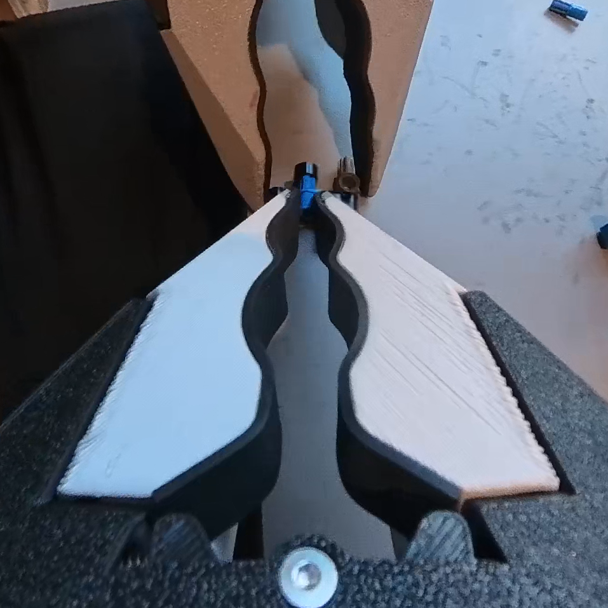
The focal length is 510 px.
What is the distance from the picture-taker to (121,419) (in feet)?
0.246

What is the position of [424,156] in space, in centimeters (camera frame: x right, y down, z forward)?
(4.5, -5.7, 18.7)

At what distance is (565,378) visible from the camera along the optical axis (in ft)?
0.264

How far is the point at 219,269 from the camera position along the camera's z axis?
4.08 inches

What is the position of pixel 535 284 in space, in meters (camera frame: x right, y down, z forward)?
(0.081, -0.009, 0.179)

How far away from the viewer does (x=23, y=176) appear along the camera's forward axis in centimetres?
25.1

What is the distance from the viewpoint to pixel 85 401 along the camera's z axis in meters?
0.078

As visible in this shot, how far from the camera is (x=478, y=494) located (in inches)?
2.61

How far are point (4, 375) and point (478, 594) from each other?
0.222m

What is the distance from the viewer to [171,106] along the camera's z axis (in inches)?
10.54

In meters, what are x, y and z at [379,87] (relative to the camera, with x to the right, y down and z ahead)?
(0.022, -0.066, 0.145)

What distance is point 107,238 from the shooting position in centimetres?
25.0

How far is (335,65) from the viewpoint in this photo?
0.193 metres

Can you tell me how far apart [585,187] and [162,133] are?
0.203m
